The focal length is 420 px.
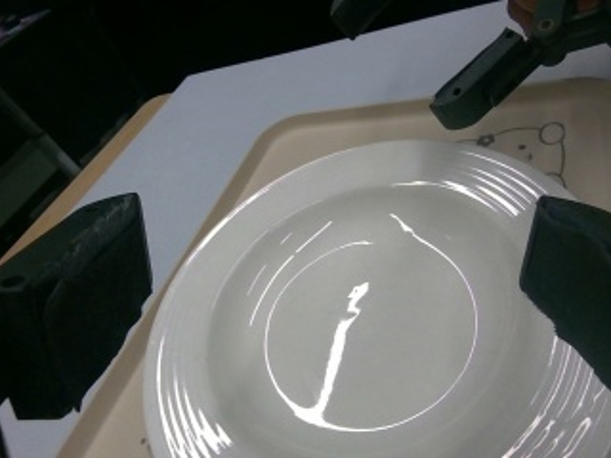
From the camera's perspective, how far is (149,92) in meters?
1.44

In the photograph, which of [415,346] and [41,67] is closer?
[415,346]

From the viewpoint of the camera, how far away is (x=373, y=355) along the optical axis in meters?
0.20

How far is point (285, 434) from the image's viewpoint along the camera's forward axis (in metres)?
0.19

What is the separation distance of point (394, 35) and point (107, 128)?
5.602ft

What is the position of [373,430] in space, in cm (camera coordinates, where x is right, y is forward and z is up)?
(3.0, 17.9, -8.8)

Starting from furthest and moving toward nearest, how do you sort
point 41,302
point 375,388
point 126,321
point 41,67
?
point 41,67, point 375,388, point 126,321, point 41,302

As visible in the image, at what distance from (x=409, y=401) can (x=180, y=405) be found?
0.336ft

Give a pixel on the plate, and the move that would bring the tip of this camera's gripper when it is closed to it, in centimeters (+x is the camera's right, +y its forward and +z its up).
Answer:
(359,315), offset (1.9, 11.0, -4.4)

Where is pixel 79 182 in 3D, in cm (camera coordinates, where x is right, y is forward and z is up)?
(-28.5, 52.0, 5.9)

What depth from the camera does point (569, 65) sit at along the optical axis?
29.8 cm

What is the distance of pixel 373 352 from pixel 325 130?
21.0 cm

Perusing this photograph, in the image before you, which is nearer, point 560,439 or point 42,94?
point 560,439

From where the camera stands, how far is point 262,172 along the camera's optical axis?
0.35 meters

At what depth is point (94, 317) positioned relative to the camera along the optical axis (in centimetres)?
7.3

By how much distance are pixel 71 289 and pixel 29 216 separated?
1914mm

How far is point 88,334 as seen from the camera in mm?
71

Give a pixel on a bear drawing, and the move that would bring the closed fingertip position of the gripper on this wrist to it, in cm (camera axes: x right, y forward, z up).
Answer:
[548,138], offset (14.2, 14.6, 5.9)

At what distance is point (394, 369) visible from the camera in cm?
19.5
